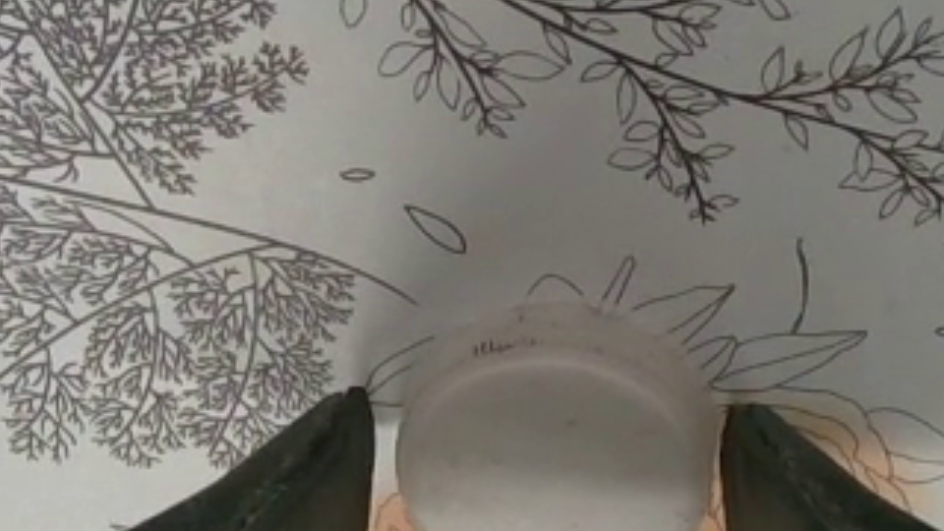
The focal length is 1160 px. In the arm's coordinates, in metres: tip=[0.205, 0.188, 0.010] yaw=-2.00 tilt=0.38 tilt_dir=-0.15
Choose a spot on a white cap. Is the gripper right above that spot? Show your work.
White cap: pixel (556, 455)
Where the gripper would land: (543, 424)
Gap right in the picture ≈ 0.002 m
Gap up in the picture ≈ 0.002 m
Picture right, in the arm's axes = (cos(yaw), sin(yaw)) = (cos(-2.00), sin(-2.00)) = (-0.416, -0.909)
Picture up, in the arm's axes = (-sin(yaw), cos(yaw)) = (0.909, -0.416)
Move = gap right × picture right + gap up × picture up = 0.002 × (-0.416, -0.909) + 0.002 × (0.909, -0.416) = (0.001, -0.003) m
New position = tip + move = (0.205, 0.188) + (0.001, -0.003) = (0.206, 0.185) m
Distance to move = √(0.001² + (-0.003)²) = 0.003 m
Lined up (within 0.02 m)? 0.003 < 0.02, so yes
